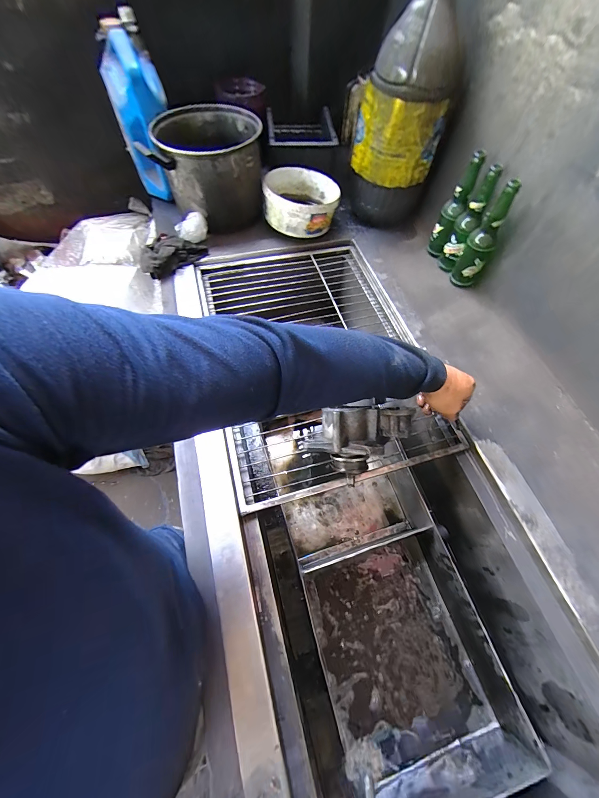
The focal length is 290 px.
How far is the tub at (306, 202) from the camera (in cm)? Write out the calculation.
Opposite edges: (263, 198), (340, 198)
Physical size ≈ 21.3 cm
Apparent size = 340 - 263 = 77 px
Distance = focal length × physical size / apparent size = 290 × 21.3 / 77 = 80.2 cm
